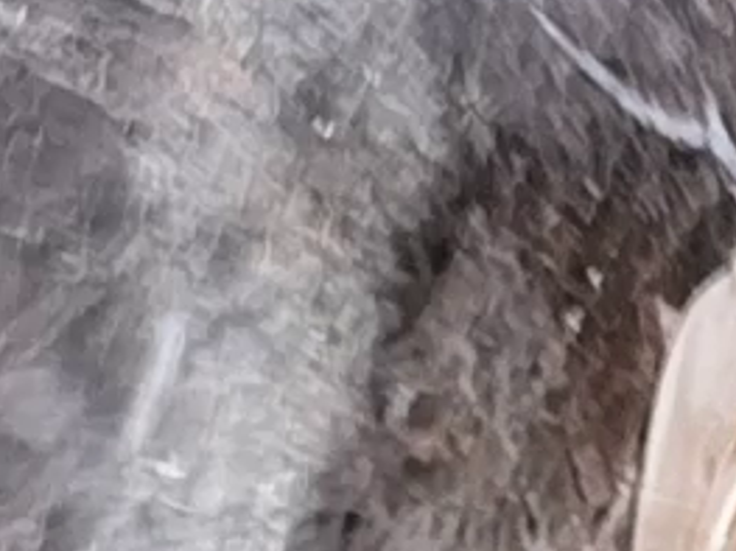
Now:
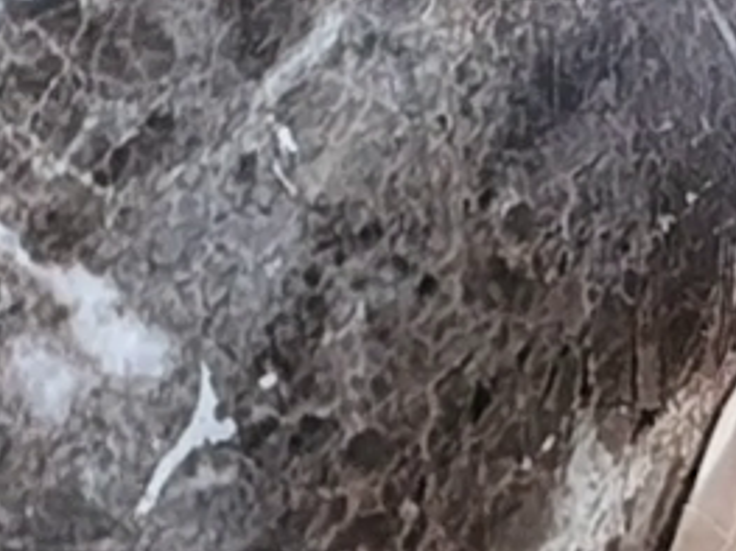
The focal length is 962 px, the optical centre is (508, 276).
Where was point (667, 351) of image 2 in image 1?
[606, 440]
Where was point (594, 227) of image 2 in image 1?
[500, 372]
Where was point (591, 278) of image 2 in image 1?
[510, 421]
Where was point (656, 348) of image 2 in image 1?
[594, 445]
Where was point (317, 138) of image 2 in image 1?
[201, 451]
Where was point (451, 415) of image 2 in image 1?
out of view
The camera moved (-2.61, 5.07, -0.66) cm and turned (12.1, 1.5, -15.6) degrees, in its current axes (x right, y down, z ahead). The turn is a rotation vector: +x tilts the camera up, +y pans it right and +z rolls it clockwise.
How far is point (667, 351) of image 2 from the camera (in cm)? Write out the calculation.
Same point in image 1: (606, 440)
Lens distortion: small
Corrected for the turn = (606, 440) rotated by (-12.1, -1.5, 15.6) degrees = (507, 676)
Disparity in y = 676 − 351 = 325 px
Pixels from centre = 676 − 276 = 400 px
Depth = (focal length × move down − pixels from centre × move ahead) / disparity = (962 × 5.07 − 400 × (-0.66)) / 325 = (4877.34 − (-264)) / 325 = 5141.34 / 325 = 15.8 cm
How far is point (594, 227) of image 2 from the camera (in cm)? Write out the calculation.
Same point in image 1: (500, 372)
Lens distortion: small
Corrected for the turn = (500, 372) rotated by (-12.1, -1.5, 15.6) degrees = (419, 573)
Disparity in y = 573 − 227 = 346 px
Pixels from centre = 573 − 276 = 297 px
Depth = (focal length × move down − pixels from centre × move ahead) / disparity = (962 × 5.07 − 297 × (-0.66)) / 346 = (4877.34 − (-196.02)) / 346 = 5073.36 / 346 = 14.7 cm
